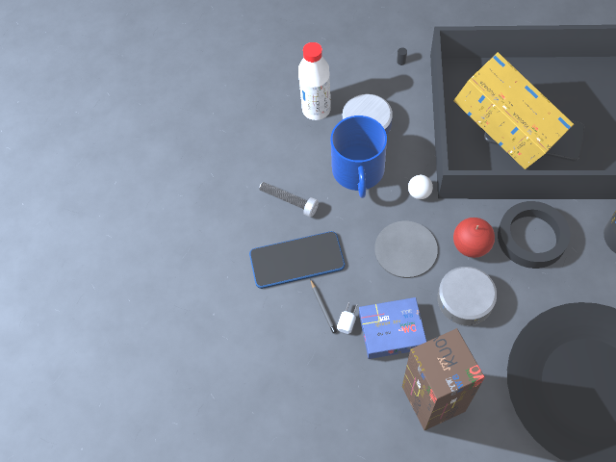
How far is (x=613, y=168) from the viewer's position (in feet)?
4.017

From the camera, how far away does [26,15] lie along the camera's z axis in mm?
1452

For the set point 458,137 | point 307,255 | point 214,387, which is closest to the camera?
point 214,387

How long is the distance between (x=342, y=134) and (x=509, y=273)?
1.142 ft

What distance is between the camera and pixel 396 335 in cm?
108.8

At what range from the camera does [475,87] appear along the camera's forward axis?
1159 millimetres

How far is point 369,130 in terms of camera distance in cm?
122.1

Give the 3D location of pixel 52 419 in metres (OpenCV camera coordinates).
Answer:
(-0.373, 0.275, 1.086)

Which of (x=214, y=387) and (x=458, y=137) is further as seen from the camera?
(x=458, y=137)

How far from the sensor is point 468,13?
1396mm

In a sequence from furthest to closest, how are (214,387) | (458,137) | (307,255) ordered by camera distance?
(458,137)
(307,255)
(214,387)

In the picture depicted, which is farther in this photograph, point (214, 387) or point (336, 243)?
point (336, 243)

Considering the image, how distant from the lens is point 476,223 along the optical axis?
44.54 inches

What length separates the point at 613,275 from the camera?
1.142 metres

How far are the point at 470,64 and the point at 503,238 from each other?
36.0 centimetres

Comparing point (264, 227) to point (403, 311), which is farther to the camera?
point (264, 227)

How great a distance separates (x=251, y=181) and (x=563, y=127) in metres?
0.507

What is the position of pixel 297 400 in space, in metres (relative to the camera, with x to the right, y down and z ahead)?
(-0.015, 0.246, 1.079)

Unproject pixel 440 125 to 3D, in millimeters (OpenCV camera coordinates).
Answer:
(212, -169, 1195)

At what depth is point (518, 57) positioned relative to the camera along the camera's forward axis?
1339 mm

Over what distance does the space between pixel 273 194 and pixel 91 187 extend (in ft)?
1.033

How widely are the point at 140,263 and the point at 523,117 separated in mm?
646

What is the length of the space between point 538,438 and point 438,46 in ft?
2.147
